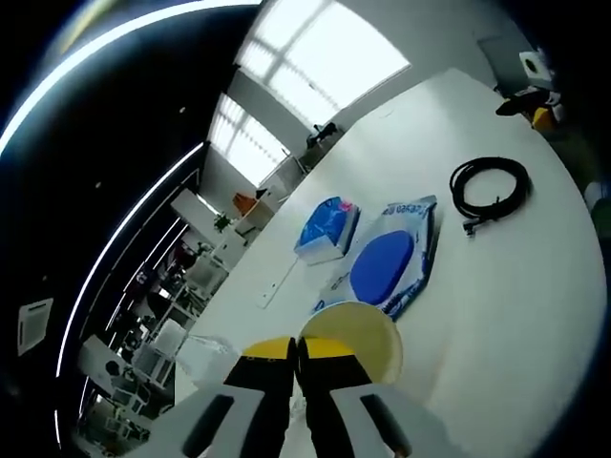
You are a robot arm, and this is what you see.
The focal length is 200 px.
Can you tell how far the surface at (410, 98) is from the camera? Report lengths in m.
Maybe 0.901 m.
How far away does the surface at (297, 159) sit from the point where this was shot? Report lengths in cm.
Estimated at 265.9 cm.
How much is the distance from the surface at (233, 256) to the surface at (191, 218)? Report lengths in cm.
Roughly 225.9 cm.
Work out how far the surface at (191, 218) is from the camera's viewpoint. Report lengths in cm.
That's 426.9 cm.
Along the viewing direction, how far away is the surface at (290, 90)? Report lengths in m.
It's about 2.113 m away.
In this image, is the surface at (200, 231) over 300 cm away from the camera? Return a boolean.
True
